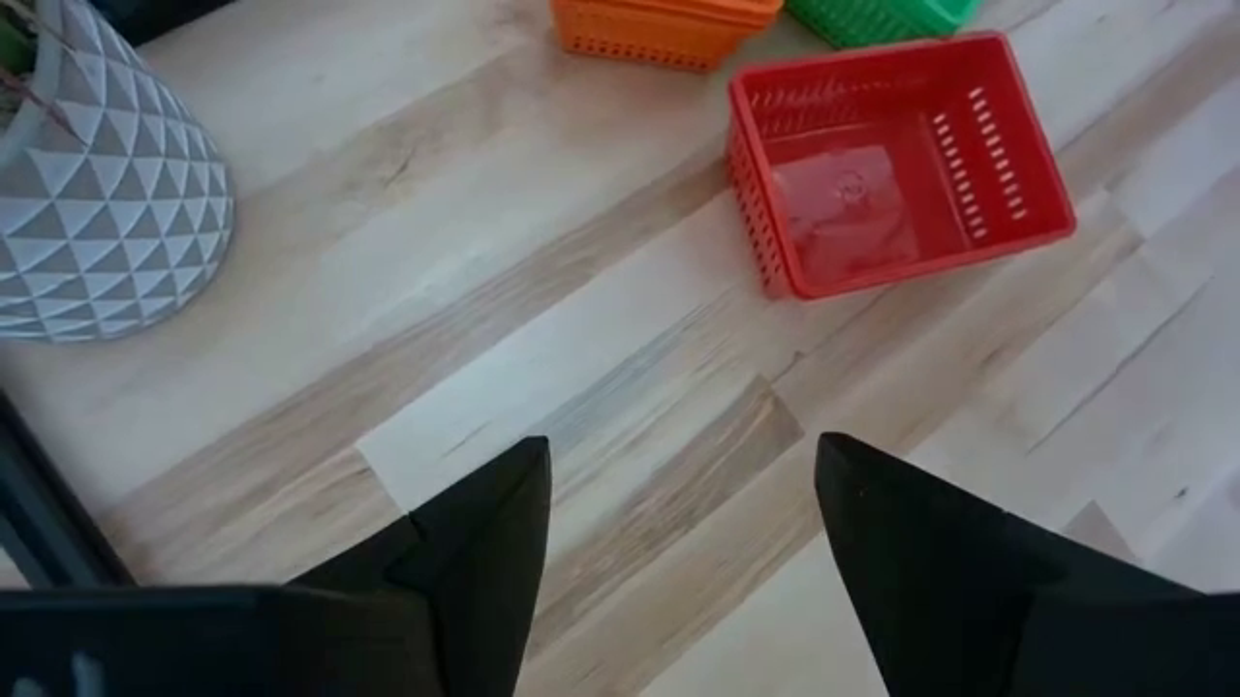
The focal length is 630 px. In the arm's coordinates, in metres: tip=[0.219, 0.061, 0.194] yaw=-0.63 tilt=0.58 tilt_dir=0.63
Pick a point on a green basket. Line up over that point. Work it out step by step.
Green basket: at (849, 28)
Going straight down, the gripper lands at: (566, 478)
Error right in the image ~ 0.150 m
Error up in the image ~ 0.248 m
Image right, in the arm's axes = (cos(yaw), sin(yaw)) = (cos(-0.63), sin(-0.63)) = (0.808, -0.589)
Image up, in the arm's axes = (-sin(yaw), cos(yaw)) = (0.589, 0.808)
Move = error right * image right + error up * image up = 0.150 * (0.808, -0.589) + 0.248 * (0.589, 0.808) = (0.267, 0.112) m
New position = tip + move = (0.219, 0.061) + (0.267, 0.112) = (0.486, 0.173) m
Length of the move = sqrt(0.267**2 + 0.112**2) = 0.290 m
Lined up already (within 0.02 m)? 0.290 >= 0.02, so no
